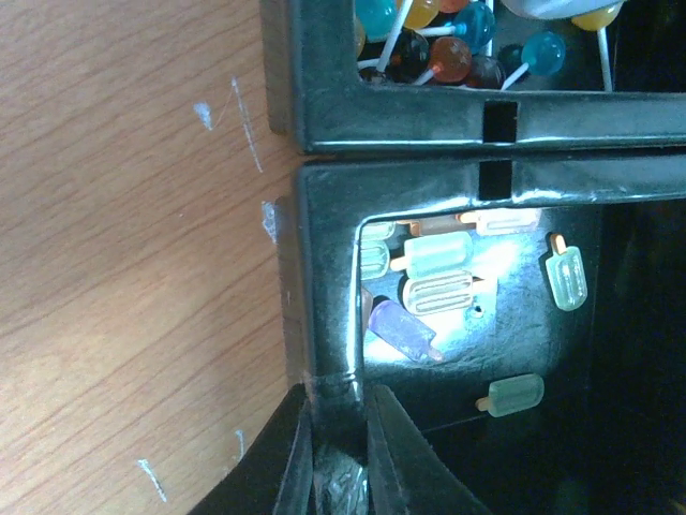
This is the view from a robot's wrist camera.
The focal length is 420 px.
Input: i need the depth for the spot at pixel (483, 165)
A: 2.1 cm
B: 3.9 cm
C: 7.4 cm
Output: C
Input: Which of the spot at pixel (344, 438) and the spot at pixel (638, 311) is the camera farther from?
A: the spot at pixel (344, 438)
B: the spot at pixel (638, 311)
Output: B
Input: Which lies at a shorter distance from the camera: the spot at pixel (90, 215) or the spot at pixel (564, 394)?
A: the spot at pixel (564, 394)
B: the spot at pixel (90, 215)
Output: B
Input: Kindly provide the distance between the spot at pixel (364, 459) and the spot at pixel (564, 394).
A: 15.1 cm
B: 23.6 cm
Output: A
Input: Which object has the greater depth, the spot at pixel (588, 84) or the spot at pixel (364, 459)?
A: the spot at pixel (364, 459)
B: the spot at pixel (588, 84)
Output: B
